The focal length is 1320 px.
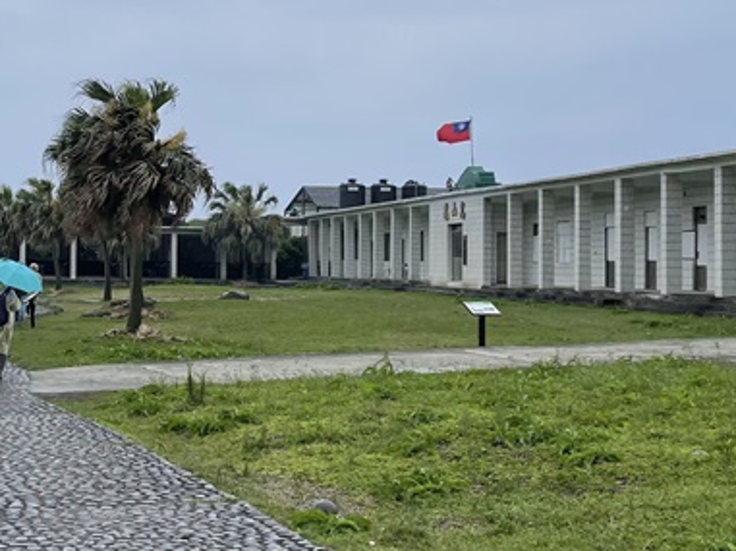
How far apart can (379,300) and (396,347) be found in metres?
25.6

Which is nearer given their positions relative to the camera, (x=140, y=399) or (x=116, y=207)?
(x=140, y=399)

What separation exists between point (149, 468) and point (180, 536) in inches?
110

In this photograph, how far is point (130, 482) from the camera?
10.5m

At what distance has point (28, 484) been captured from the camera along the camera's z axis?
10349mm

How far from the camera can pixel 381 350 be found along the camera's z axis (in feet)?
78.4

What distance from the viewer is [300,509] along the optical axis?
32.0 feet

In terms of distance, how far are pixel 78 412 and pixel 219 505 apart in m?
6.24

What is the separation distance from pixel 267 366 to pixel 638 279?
89.0 ft

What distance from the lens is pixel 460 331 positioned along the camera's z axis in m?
30.1

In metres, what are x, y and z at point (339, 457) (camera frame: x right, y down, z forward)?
(-0.27, 1.62, 11.88)

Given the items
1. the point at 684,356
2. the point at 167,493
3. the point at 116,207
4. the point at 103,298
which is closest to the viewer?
the point at 167,493

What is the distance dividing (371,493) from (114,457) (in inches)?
107

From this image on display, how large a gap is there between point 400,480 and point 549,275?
42.1 m

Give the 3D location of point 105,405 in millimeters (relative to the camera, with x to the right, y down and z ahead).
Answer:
(-3289, 1623, 16375)

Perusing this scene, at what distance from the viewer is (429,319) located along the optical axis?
35387 millimetres

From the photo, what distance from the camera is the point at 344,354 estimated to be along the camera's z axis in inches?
916

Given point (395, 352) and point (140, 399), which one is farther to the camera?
point (395, 352)

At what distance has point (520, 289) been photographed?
51.8 meters

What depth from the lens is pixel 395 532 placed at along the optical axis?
889 cm

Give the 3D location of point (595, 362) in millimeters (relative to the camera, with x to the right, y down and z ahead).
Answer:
(3436, 1306, 20389)

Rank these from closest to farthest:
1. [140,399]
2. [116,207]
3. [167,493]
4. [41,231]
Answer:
1. [167,493]
2. [140,399]
3. [116,207]
4. [41,231]

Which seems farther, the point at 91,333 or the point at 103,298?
the point at 103,298
